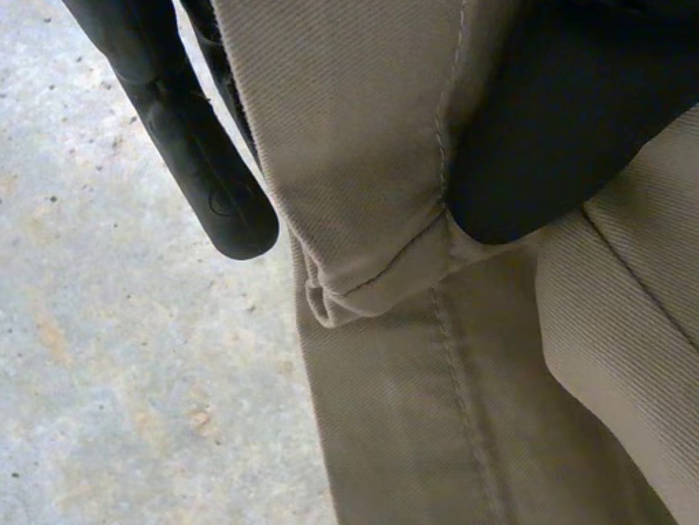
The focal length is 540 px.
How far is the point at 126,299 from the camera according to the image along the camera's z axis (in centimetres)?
67.4

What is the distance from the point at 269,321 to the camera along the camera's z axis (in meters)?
0.675

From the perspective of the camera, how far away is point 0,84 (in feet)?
2.398

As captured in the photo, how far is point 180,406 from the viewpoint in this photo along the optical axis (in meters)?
0.648

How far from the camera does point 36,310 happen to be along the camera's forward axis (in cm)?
66.7

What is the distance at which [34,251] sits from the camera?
68.4 cm

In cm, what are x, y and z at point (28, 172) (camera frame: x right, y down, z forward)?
(-40.9, -11.6, 70.6)

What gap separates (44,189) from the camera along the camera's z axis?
702 mm

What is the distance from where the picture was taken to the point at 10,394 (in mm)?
645

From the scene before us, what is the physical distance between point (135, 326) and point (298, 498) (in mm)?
281

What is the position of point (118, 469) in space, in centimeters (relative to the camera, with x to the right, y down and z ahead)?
(-26.1, 23.4, 63.0)

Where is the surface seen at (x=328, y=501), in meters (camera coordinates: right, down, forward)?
(-0.024, 0.275, 0.629)

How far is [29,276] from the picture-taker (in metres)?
0.676

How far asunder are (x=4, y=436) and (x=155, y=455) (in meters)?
0.168

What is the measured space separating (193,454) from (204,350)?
0.119 m

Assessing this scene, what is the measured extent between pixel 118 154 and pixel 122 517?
17.27 inches

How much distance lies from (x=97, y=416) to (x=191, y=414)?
0.345ft

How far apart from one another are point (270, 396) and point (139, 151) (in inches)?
14.23
